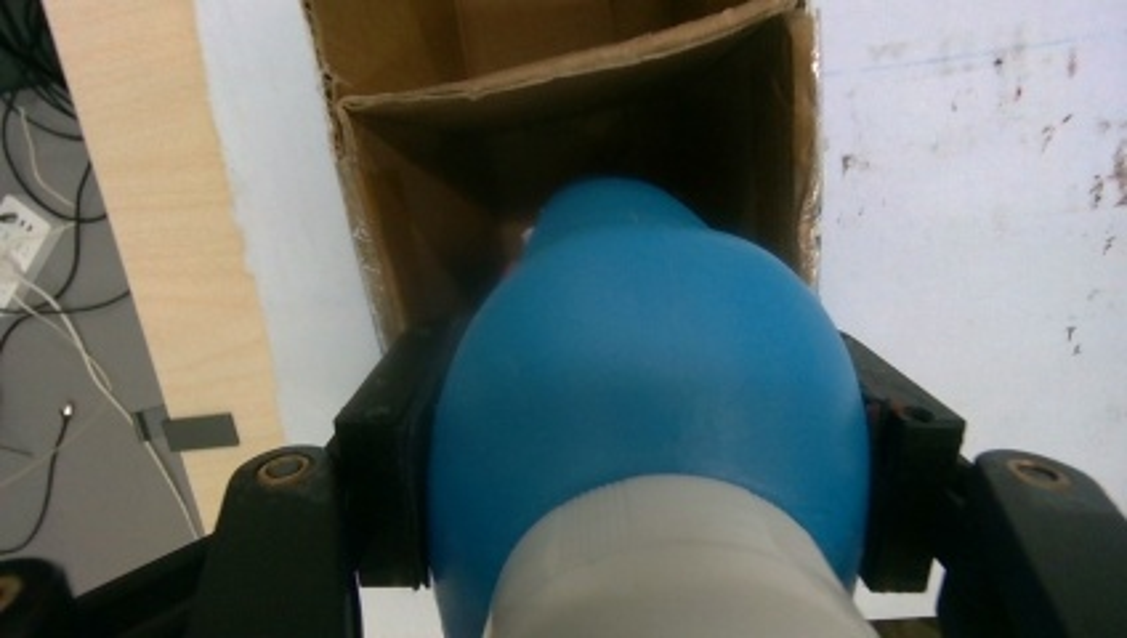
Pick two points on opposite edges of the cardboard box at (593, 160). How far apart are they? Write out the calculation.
Real size ≈ 10.1 cm
Endpoints: (338, 169), (814, 154)
Size in pixels = √((814 - 338)² + (169 - 154)²) = 476 px
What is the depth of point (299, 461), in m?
0.07
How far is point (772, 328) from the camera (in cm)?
7.3
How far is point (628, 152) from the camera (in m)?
0.28
